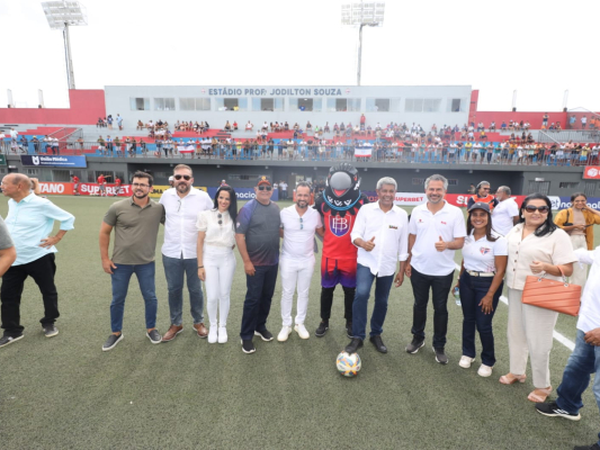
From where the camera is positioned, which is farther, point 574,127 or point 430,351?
point 574,127

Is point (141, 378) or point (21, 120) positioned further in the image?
point (21, 120)

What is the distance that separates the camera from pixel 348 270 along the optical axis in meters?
4.22

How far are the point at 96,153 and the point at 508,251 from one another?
2887 cm

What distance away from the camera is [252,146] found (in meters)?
24.1

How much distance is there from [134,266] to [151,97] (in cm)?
3341

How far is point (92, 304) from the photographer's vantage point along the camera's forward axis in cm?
541

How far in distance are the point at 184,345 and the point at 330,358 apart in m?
1.83

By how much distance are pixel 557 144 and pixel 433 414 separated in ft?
87.8

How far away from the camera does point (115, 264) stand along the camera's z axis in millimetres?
4043

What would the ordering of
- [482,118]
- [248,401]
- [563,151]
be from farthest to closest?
[482,118], [563,151], [248,401]

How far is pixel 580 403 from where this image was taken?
284cm

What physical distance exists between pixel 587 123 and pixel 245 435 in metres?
37.8

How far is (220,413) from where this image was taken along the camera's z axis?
118 inches

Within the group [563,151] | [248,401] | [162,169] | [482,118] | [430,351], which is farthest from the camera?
[482,118]

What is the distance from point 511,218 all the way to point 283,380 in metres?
5.48

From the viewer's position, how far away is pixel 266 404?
3.11 meters

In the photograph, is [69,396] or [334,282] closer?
[69,396]

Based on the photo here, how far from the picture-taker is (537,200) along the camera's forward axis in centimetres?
302

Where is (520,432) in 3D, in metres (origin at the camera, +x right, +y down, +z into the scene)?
(1.89, 1.78, 2.76)

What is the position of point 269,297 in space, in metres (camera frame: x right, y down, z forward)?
(-0.39, 0.95, 4.33)

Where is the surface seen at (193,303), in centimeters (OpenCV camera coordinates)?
(-142, 104, 447)

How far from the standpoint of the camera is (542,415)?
2.95 meters
